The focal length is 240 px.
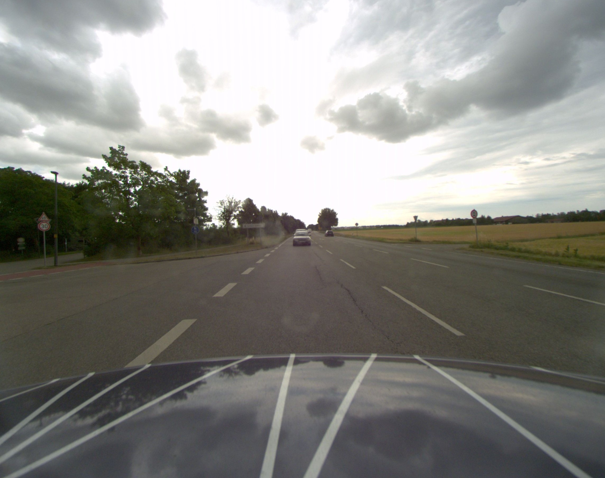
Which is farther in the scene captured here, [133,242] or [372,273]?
[133,242]

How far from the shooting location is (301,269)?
10.2 metres

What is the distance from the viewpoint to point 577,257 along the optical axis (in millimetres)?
12505

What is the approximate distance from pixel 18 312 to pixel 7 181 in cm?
4038

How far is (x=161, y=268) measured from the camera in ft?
40.1

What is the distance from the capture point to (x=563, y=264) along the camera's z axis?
10.6 meters

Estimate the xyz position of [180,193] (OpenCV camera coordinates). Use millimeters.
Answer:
(-15786, -5796, 30288)

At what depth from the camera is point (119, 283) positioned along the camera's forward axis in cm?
863

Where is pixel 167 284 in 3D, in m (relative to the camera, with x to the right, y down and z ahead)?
(-4.63, 1.55, 8.08)

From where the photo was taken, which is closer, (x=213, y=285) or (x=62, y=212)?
(x=213, y=285)

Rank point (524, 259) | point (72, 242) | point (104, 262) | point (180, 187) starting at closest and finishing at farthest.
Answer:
point (524, 259), point (104, 262), point (180, 187), point (72, 242)

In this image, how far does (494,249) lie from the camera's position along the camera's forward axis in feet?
55.0

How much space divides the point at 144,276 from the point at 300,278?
690cm

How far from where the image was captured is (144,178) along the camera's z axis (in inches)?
910

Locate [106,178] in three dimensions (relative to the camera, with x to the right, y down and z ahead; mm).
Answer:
(-16581, -5122, 19617)

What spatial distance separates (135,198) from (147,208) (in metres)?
1.64

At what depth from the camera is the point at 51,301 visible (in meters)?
6.50

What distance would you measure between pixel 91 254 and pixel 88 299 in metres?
19.9

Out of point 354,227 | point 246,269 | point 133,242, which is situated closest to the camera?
point 246,269

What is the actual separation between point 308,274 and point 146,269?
347 inches

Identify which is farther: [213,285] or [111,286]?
[111,286]

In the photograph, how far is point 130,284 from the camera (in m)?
8.39

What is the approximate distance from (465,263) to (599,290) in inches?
185
